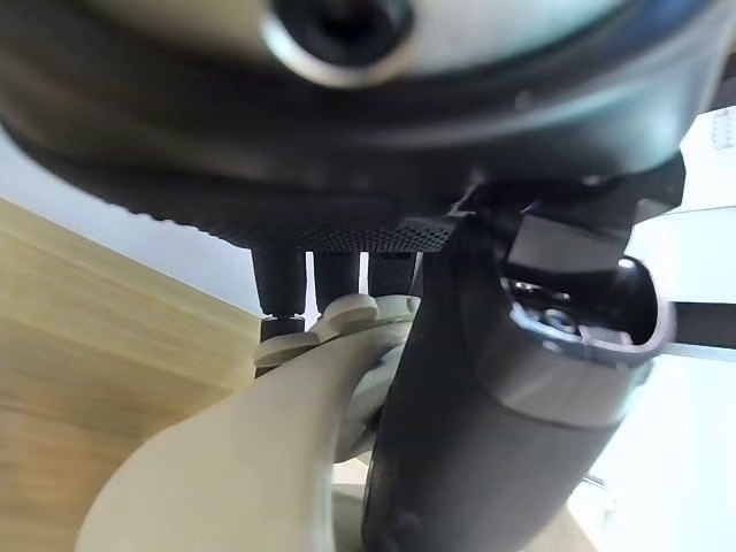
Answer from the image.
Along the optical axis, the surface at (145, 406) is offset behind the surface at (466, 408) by 87 mm.
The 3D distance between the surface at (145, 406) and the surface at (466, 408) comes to 147 mm.
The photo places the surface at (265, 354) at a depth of 120 mm.
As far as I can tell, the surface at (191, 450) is 69 mm from the camera.
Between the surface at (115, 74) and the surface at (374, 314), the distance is 90 mm.
